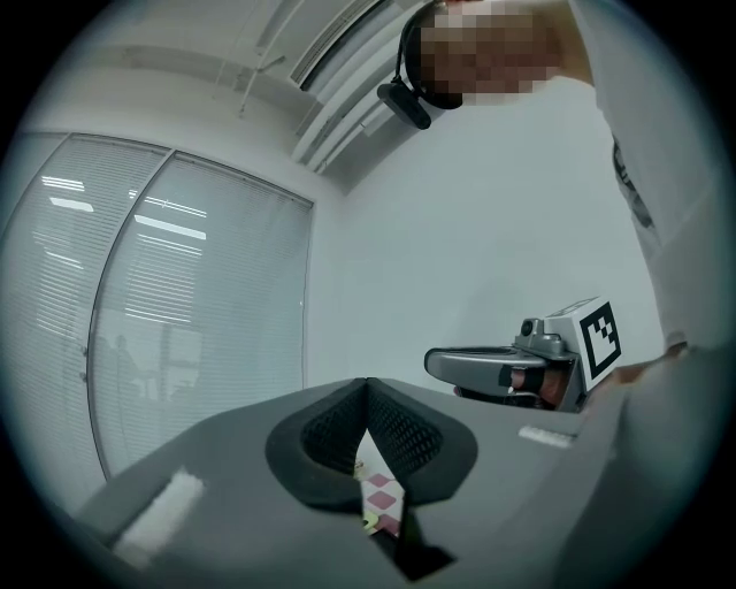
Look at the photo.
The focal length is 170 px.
[request] Report the depth value at the surface at (281,388). Answer in m.
[reply] 0.794
[request] Less than 0.6 metres between the lens and the surface at (380,336)? (Y/N)
[reply] N.
[request] camera to the surface at (527,255) longer than camera to the surface at (393,208)? (Y/N)
[reply] N.
[request] What is the range offset of the surface at (303,223) behind the surface at (312,321) (m)?
[reply] 0.158
[request] Please report the distance between the lens and the surface at (228,341). Answer in m.
[reply] 0.686
[request] Length of the straight line joining the surface at (393,208) and the surface at (380,336) (m)?
[reply] 0.819
